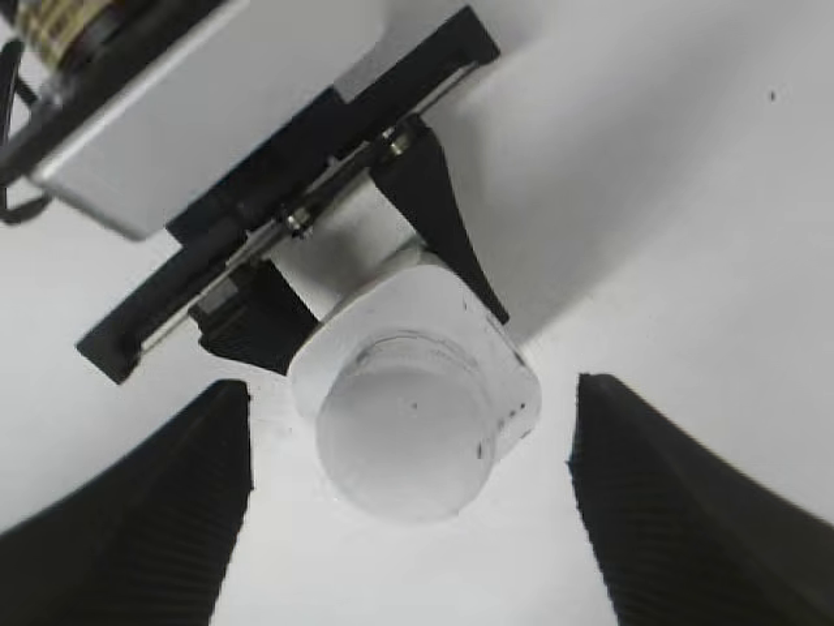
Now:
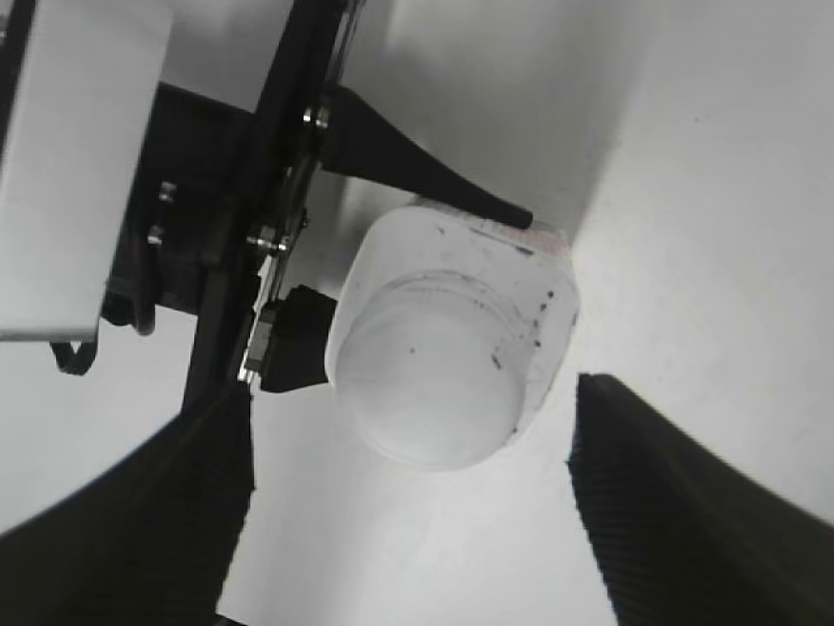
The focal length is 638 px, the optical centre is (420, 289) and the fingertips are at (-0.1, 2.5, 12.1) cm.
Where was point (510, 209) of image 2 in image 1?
[497, 306]
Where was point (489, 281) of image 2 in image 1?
[484, 371]
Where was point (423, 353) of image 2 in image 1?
[421, 411]
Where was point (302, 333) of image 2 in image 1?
[271, 312]
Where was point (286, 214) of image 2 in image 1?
[323, 206]
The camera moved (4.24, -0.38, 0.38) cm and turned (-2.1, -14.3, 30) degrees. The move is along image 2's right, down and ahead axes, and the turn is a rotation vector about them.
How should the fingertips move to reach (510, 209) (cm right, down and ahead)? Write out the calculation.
Same point in image 1: (497, 306)
Lens distortion: small
Corrected for the turn = (497, 306) rotated by (2.1, 14.3, -30) degrees = (652, 198)
Disparity in x = 652 - 510 = 142 px
Pixels from centre = 652 - 420 = 232 px
Depth = (focal length * move right - pixels from centre * move ahead) / disparity = (638 * 4.24 - 232 * 0.38) / 142 = (2705.12 - 88.16) / 142 = 2616.96 / 142 = 18.4 cm
Right of the camera = (x - centre x) * depth / focal length = (510 - 420) * 18.4 / 638 = 2.6 cm
Down from the camera = (y - centre y) * depth / focal length = (209 - 289) * 18.4 / 638 = -2.3 cm
From the fingertips = (right, down, depth) - fingertips = (2.6, -2.3, 18.4) - (-0.1, 2.5, 12.1) = (2.7, -4.8, 6.3) cm
Would the fingertips close on that exact spot? no
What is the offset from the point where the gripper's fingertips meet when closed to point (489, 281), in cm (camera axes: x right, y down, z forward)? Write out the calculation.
Same point in image 1: (484, 371)
Lens distortion: small
Corrected for the turn = (484, 371) rotated by (2.1, 14.3, -30) degrees = (674, 265)
Disparity in x = 674 - 489 = 185 px
Pixels from centre = 674 - 420 = 254 px
Depth = (focal length * move right - pixels from centre * move ahead) / disparity = (638 * 4.24 - 254 * 0.38) / 185 = (2705.12 - 96.52) / 185 = 2608.6 / 185 = 14.1 cm
Right of the camera = (x - centre x) * depth / focal length = (489 - 420) * 14.1 / 638 = 1.5 cm
Down from the camera = (y - centre y) * depth / focal length = (281 - 289) * 14.1 / 638 = -0.2 cm
From the fingertips = (right, down, depth) - fingertips = (1.5, -0.2, 14.1) - (-0.1, 2.5, 12.1) = (1.6, -2.7, 2.0) cm
Would the fingertips close on that exact spot? no
